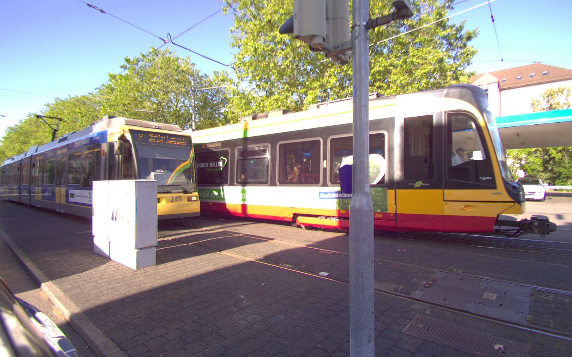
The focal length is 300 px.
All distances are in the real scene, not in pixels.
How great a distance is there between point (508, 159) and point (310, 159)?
20.5 feet

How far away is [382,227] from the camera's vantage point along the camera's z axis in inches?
267

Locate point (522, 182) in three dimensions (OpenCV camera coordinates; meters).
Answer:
(4.43, 0.09, 5.48)

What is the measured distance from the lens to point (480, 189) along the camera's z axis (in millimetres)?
5700

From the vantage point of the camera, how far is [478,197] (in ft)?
18.8

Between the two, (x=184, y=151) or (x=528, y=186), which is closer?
(x=528, y=186)

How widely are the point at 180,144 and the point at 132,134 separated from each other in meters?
1.51

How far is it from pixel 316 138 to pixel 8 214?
15.8 m

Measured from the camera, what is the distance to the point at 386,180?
6724mm

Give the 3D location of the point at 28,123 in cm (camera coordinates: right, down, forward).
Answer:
(-5036, -1049, 5909)

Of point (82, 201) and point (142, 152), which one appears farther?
point (82, 201)

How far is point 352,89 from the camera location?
6.12ft

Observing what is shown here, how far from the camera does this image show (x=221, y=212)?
1017cm

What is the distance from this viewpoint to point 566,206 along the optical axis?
5.14 meters

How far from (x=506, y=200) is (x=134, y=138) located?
9.25 m

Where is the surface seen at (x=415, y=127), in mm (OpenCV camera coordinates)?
(2896, -1048, 6419)

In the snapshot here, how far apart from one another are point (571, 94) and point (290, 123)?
172 ft

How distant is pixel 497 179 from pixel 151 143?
8.92 m

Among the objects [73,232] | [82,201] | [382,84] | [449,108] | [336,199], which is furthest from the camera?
[82,201]

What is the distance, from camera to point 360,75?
1.97m

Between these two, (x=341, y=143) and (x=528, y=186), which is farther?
(x=341, y=143)

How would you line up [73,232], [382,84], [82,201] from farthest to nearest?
[82,201] > [73,232] > [382,84]

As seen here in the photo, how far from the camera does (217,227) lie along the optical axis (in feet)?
30.8
